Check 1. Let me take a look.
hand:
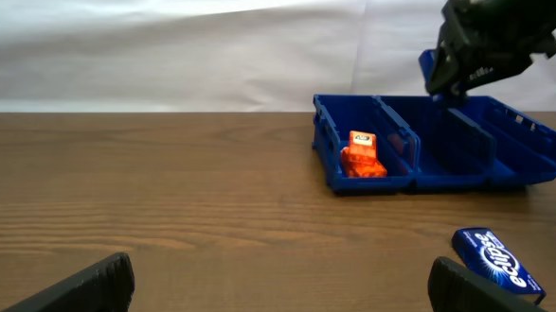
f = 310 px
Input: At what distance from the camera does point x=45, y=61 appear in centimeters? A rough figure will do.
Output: 54
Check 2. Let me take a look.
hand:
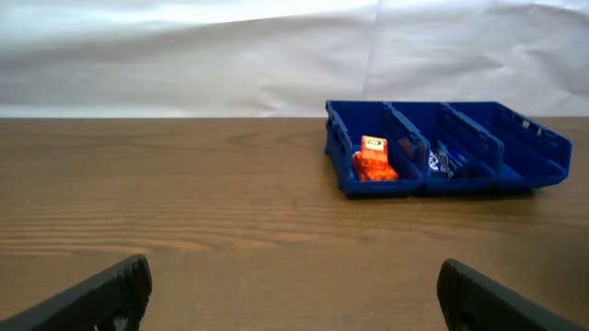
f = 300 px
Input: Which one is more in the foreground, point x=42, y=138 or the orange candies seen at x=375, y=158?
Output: orange candies seen at x=375, y=158
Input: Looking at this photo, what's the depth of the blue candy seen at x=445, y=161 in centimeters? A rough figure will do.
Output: 43
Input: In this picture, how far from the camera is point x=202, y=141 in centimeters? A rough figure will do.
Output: 51
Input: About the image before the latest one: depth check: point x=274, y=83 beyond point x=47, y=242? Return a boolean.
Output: True
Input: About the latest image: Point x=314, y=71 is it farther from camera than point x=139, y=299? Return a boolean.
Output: True
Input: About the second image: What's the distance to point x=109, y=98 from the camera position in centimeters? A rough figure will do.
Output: 57
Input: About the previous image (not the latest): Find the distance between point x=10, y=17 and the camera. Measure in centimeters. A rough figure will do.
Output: 51
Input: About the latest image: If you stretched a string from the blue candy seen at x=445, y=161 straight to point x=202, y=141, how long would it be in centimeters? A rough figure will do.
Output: 39
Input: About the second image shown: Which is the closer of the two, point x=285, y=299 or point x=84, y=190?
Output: point x=285, y=299
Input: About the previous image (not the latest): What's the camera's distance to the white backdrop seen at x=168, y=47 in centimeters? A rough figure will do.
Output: 55
